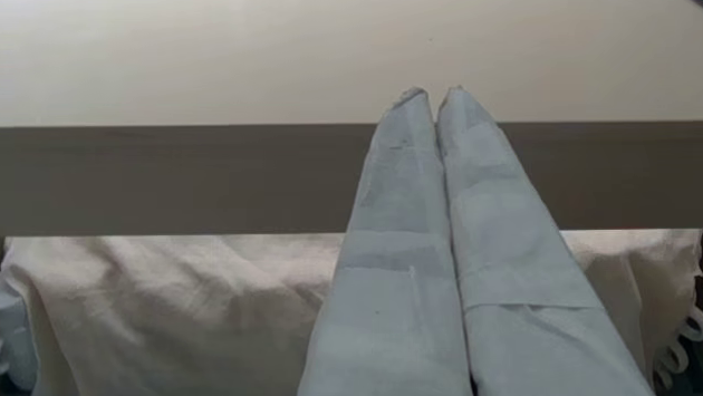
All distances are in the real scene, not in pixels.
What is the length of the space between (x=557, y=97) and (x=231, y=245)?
0.432 m

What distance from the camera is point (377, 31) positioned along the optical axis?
0.498 metres

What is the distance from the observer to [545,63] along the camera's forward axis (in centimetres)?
46.6

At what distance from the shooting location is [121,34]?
504mm

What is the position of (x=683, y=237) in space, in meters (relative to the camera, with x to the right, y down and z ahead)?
(0.340, 0.040, 0.735)

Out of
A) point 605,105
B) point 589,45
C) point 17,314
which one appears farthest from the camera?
point 17,314

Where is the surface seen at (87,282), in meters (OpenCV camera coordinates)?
(-0.270, 0.086, 0.760)

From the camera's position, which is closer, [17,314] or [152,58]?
[152,58]

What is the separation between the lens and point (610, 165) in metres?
0.443

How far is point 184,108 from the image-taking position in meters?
0.438

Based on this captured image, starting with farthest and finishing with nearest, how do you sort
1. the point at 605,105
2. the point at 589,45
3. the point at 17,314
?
the point at 17,314 → the point at 589,45 → the point at 605,105

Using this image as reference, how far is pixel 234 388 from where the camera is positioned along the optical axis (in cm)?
79.3

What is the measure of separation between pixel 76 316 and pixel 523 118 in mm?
534

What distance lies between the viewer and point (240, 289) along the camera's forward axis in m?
0.753

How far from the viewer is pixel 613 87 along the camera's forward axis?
44.3cm

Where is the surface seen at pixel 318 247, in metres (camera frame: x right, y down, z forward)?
(-0.034, 0.051, 0.772)

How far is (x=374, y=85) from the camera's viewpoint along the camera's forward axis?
0.451 m

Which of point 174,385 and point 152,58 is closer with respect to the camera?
point 152,58

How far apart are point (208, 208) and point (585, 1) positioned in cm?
30.9

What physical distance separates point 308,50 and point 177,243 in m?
0.355

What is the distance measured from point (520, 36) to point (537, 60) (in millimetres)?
30

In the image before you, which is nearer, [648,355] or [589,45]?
[589,45]

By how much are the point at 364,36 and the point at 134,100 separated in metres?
0.158
